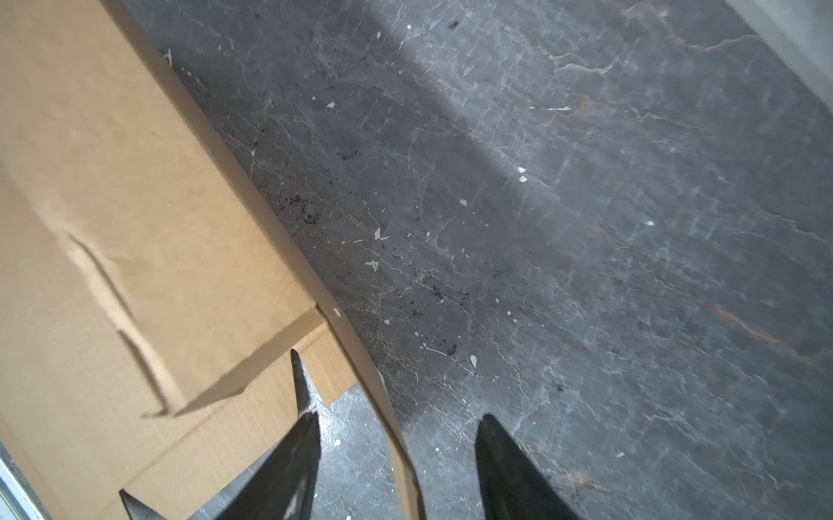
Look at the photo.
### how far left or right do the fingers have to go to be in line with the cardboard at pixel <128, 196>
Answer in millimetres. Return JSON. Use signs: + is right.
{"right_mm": -78}

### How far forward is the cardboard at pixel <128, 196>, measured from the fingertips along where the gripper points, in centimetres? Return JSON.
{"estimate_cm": 1.8}

